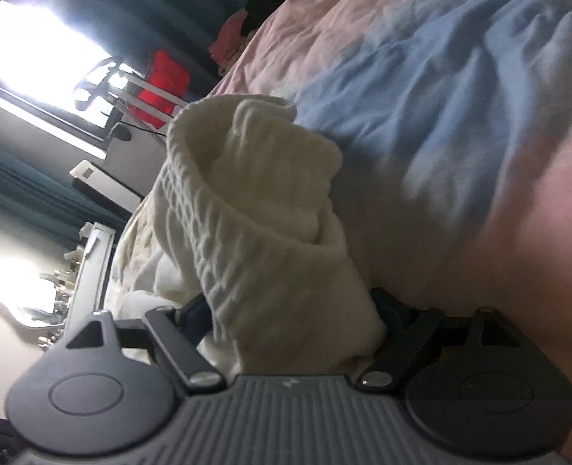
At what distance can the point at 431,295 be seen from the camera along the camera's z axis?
0.12 metres

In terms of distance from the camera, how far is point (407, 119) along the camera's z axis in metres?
0.16

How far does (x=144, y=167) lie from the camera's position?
1.74 metres

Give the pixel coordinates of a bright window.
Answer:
(31, 47)

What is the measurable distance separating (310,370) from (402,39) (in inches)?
9.61

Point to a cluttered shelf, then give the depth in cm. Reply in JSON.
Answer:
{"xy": [86, 265], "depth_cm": 144.5}

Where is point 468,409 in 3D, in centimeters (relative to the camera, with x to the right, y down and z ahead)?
(3.7, 3.6, 4.3)

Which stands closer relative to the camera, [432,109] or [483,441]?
[483,441]

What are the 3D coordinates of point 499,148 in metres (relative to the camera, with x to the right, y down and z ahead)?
(0.099, -0.039, 0.107)

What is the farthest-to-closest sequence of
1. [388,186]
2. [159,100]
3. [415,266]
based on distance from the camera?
1. [159,100]
2. [388,186]
3. [415,266]

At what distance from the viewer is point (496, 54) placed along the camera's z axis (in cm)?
11.7

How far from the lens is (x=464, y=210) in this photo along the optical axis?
4.51 inches

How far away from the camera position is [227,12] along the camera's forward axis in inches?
44.95

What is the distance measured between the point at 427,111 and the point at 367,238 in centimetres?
8.3

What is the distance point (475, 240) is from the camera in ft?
0.35

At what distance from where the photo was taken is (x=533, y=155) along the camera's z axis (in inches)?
3.56

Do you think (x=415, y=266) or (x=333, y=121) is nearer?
(x=415, y=266)

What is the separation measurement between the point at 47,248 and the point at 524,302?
2.51 meters

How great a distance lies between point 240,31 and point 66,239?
1865 mm
